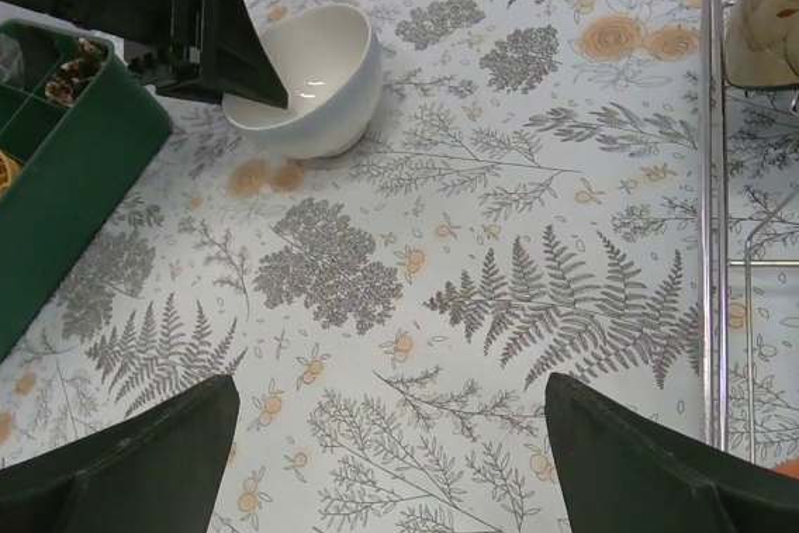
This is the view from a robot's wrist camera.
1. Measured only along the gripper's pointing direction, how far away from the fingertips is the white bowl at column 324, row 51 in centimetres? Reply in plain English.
Along the gripper's pointing direction, the white bowl at column 324, row 51 lies ahead of the fingertips by 33.6 cm.
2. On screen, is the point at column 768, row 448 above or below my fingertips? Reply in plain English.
The point at column 768, row 448 appears below the fingertips in the picture.
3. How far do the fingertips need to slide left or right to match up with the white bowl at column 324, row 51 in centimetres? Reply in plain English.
Lining my fingers up with the white bowl at column 324, row 51 takes a sideways move of 5.3 cm left.
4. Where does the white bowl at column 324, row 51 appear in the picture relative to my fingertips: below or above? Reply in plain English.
In the picture, the white bowl at column 324, row 51 is above the fingertips.
